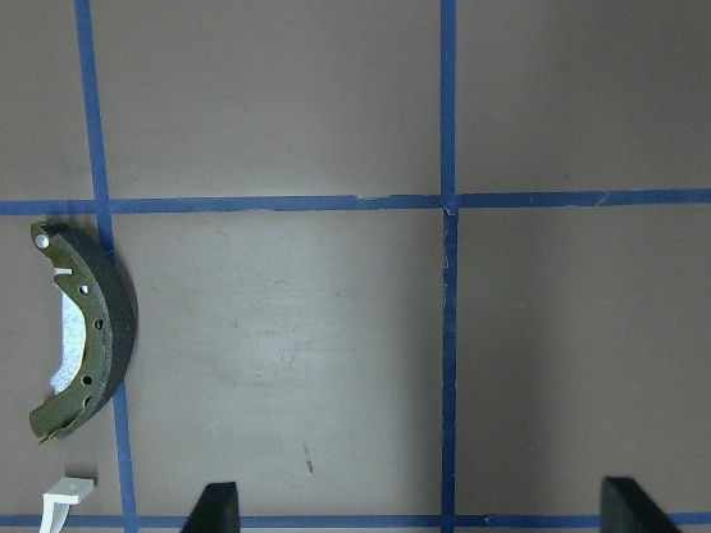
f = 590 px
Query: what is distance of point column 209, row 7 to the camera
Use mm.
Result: 394
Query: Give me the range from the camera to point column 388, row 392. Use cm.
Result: 42.8
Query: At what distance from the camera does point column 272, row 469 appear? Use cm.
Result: 44.2
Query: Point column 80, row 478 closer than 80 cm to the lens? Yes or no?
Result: Yes.
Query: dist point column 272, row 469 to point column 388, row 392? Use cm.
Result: 10.6
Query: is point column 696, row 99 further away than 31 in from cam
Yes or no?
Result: No.
